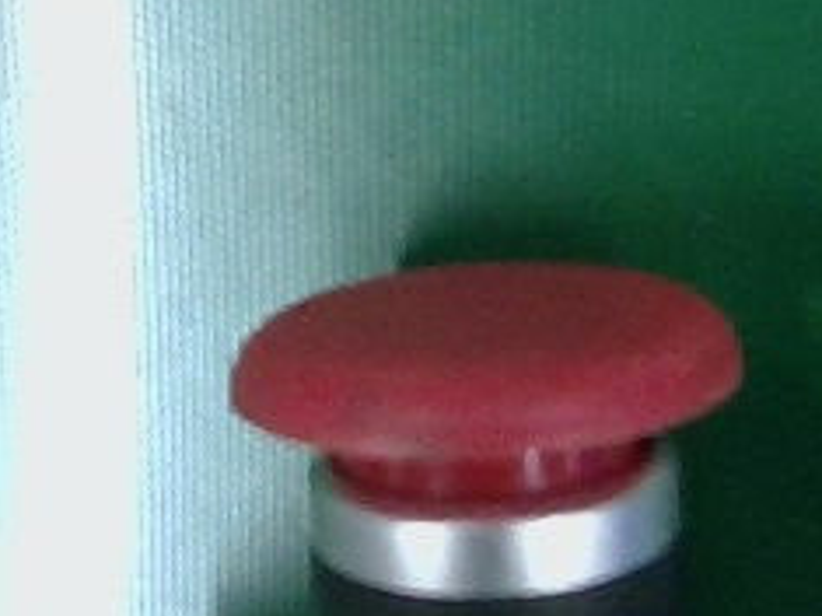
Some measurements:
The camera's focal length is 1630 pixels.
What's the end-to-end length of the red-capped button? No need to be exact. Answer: My estimate is 4 centimetres.
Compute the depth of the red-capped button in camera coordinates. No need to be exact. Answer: 12 centimetres or so.
